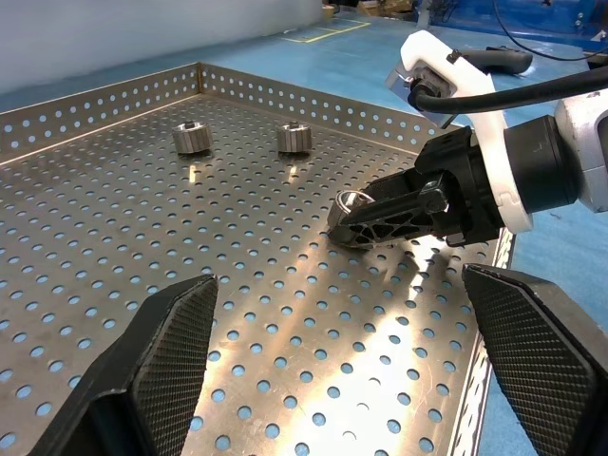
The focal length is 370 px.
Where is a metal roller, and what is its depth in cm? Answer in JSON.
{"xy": [193, 138], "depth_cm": 33.6}
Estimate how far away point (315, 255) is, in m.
0.25
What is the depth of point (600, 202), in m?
0.16
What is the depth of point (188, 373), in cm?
8.1
